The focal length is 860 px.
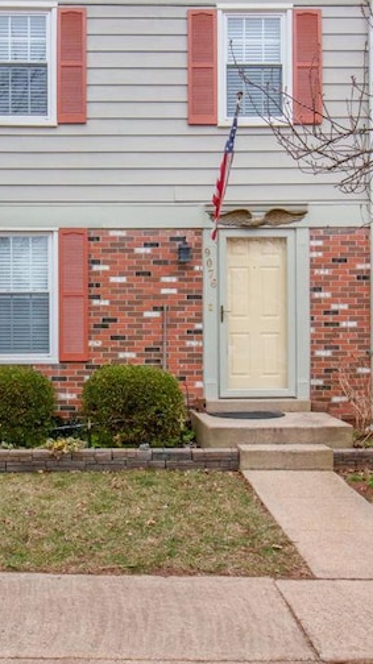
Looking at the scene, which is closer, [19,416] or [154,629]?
[154,629]

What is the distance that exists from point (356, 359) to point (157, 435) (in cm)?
273

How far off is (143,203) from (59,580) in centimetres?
546

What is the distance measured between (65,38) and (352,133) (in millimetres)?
7168

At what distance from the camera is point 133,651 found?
14.5 ft

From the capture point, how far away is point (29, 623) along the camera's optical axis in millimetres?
4760

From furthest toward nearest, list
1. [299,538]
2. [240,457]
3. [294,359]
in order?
[294,359]
[240,457]
[299,538]

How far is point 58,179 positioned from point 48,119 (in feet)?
2.36

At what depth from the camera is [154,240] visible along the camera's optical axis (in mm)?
10041

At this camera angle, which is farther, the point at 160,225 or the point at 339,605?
the point at 160,225

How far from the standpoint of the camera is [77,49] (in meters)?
9.83

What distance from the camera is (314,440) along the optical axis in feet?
29.7

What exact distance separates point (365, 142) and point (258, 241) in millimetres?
5188

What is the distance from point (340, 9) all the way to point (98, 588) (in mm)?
7554

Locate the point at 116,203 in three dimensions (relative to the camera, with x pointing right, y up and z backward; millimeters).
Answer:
(-820, 1508, -9998)

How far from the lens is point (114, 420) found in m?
9.03

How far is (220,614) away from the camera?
5016 millimetres

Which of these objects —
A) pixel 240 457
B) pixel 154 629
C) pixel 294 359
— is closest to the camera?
pixel 154 629

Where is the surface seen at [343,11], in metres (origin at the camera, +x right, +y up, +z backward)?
(1.84, 3.79, -10.17)

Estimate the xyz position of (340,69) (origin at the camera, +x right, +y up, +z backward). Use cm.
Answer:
(181, 311, -1022)

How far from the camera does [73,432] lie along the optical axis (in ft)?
31.1

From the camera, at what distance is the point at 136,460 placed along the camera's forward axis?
8.59 m

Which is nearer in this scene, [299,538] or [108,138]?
[299,538]
